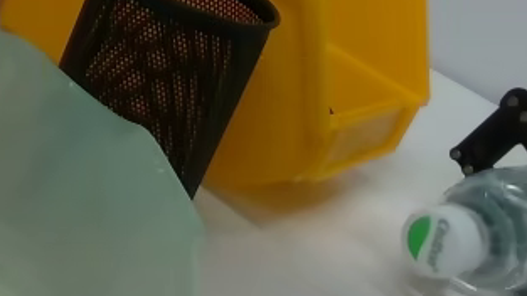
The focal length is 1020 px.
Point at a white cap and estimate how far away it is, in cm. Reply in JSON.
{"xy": [443, 236], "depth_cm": 47.4}
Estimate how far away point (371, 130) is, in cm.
52.6
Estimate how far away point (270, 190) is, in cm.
53.5
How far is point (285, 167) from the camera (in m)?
0.48
